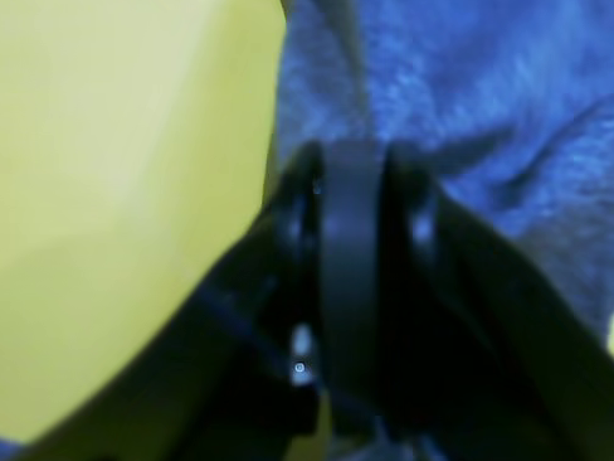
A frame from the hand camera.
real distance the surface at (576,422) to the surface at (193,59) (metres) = 0.204
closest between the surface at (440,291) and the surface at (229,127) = surface at (440,291)
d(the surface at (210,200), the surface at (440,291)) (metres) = 0.140
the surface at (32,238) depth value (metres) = 0.216
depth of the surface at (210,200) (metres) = 0.219
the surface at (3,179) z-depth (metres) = 0.225
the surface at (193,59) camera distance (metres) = 0.240
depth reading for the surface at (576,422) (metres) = 0.061
